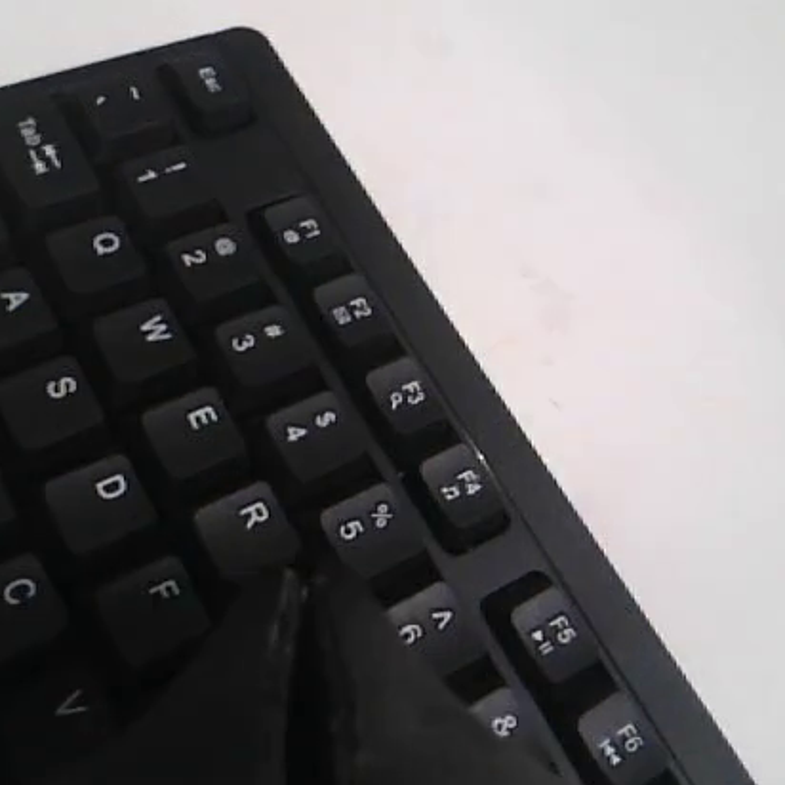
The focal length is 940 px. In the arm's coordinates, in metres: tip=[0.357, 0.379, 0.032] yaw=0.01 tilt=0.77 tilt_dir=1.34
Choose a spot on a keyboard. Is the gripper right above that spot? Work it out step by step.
Keyboard: at (63, 353)
Spot straight below the gripper: (257, 701)
Offset right in the image ≈ -0.034 m
Offset up in the image ≈ 0.056 m
Image right, in the arm's axes = (cos(yaw), sin(yaw)) = (cos(0.01), sin(0.01)) = (1.000, 0.010)
Image up, in the arm's axes = (-sin(yaw), cos(yaw)) = (-0.010, 1.000)
Move = offset right × image right + offset up × image up = -0.034 × (1.000, 0.010) + 0.056 × (-0.010, 1.000) = (-0.035, 0.056) m
Target = tip + move = (0.357, 0.379) + (-0.035, 0.056) = (0.322, 0.435) m
Distance to move = √((-0.035)² + 0.056²) = 0.066 m
Lined up (within 0.02 m)? 0.066 ≥ 0.02, so no
